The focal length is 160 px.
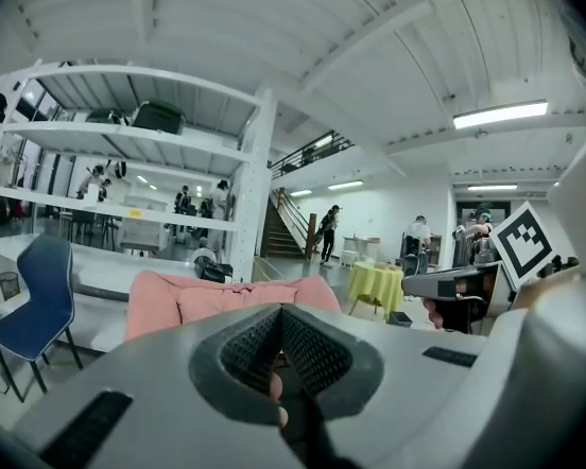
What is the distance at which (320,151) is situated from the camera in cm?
479.2

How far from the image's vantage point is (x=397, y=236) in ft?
11.436

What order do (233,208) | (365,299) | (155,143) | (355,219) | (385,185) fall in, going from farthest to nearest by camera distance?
(355,219), (385,185), (365,299), (233,208), (155,143)

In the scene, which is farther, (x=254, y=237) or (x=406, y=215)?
(x=406, y=215)

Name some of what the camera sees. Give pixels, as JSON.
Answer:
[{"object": "dark strap", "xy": [303, 438]}]

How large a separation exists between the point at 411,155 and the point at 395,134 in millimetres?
865

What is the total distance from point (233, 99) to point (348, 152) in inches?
120.44

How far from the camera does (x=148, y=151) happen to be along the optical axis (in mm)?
741

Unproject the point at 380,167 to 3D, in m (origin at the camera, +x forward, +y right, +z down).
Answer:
(3.594, 2.223, -1.656)

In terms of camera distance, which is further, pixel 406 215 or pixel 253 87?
pixel 406 215

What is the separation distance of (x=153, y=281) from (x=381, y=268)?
2017mm

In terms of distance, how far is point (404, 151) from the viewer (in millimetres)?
2335

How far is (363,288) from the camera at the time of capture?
5.491ft

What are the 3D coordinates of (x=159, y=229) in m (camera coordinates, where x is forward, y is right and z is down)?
(1.343, -1.370, -0.032)

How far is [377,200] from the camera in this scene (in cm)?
394.0

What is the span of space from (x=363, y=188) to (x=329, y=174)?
1069 millimetres

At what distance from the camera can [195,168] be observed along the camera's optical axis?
1.123 m

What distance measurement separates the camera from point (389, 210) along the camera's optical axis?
12.107ft
